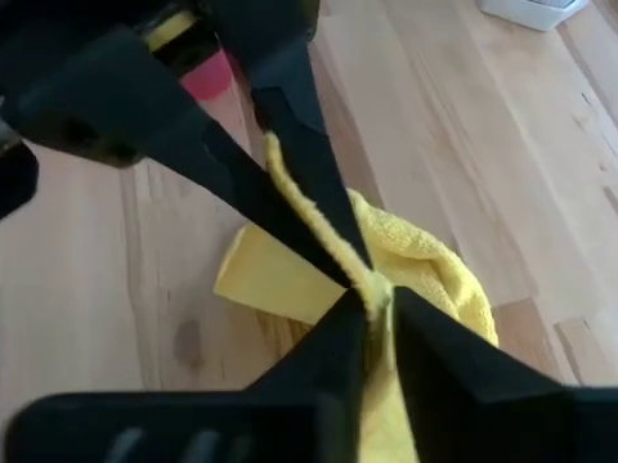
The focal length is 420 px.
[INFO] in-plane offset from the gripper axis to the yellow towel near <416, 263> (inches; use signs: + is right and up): [1.7, -2.5]
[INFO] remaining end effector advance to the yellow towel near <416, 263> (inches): 6.5
